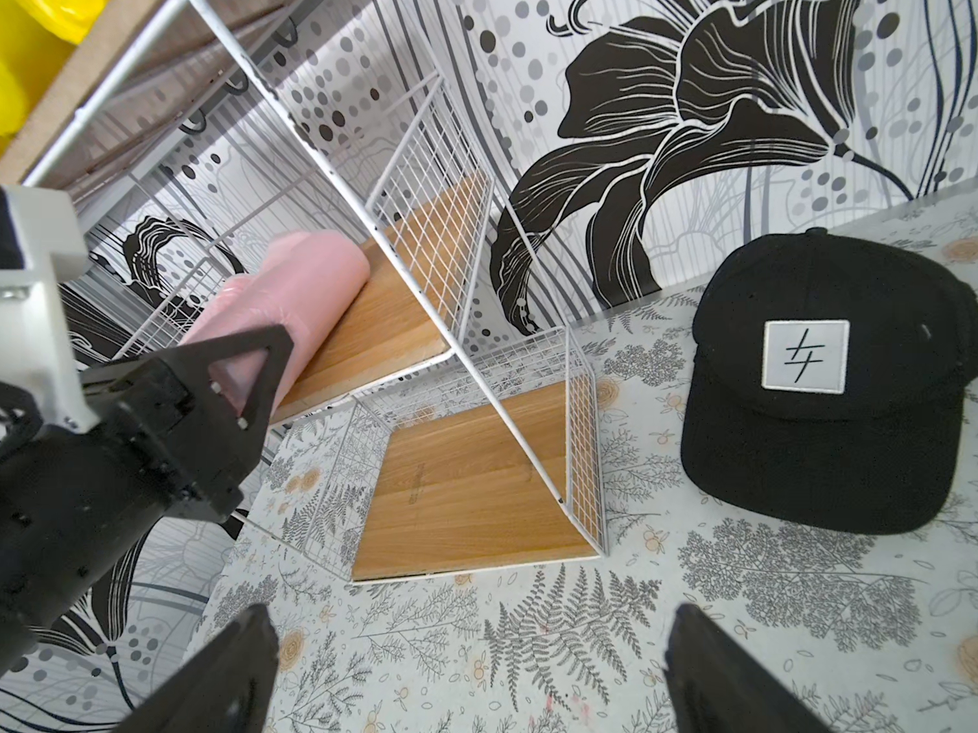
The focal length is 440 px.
right or left: which way should the black cap at [842, 334] be moved, in this photo, to come into line with the gripper?
a. right b. left
b
Is the pink roll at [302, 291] located at a straight-line distance of at most 510 mm from the gripper's fingertips?
a. Yes b. No
a
